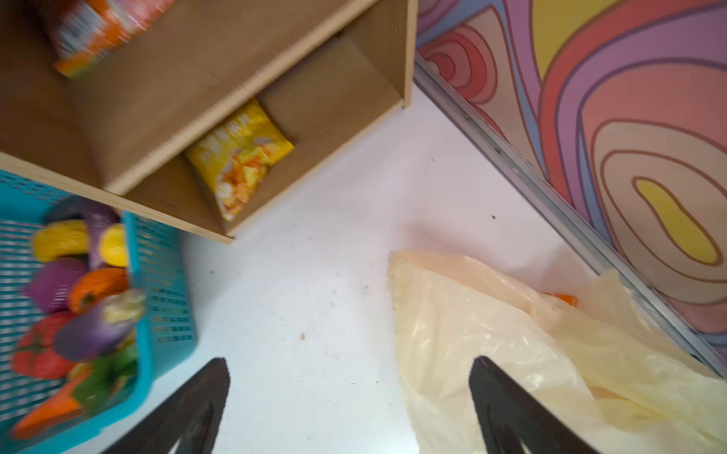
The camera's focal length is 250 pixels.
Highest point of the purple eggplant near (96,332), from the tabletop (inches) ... 5.5
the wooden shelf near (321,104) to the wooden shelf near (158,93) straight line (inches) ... 8.1
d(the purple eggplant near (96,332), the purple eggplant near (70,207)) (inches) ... 11.1
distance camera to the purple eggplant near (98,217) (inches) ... 14.1
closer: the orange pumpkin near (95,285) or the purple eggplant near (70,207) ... orange pumpkin
